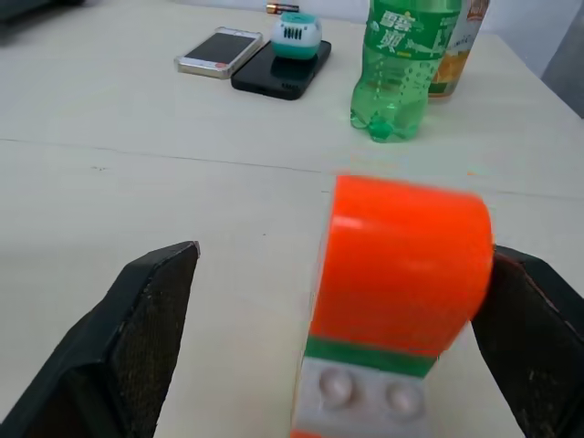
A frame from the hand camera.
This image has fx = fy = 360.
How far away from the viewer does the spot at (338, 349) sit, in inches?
4.1 in.
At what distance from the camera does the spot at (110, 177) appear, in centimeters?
24.6 cm.
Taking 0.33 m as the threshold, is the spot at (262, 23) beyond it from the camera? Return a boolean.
True
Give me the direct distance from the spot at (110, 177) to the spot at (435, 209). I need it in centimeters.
22.6 cm.
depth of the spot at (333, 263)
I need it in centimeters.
8.3 cm.
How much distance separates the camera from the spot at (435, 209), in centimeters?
8.5 cm.
